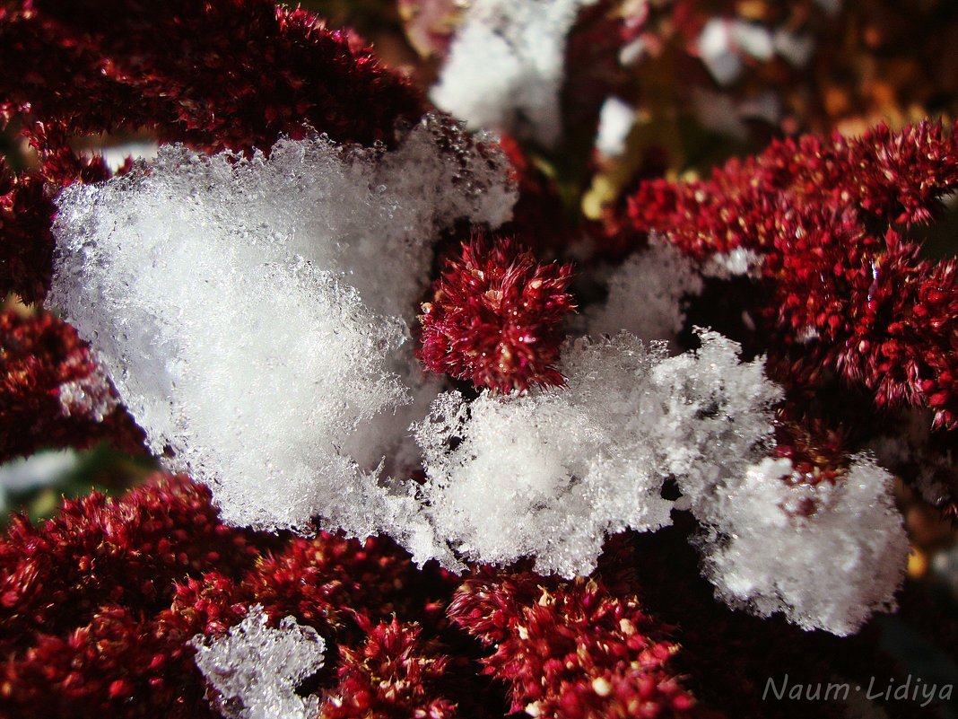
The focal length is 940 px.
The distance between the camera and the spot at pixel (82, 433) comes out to 12.4 centimetres.
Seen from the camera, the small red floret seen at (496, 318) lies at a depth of 9.1 centimetres.
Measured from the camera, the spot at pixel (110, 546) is 10.6 centimetres away.
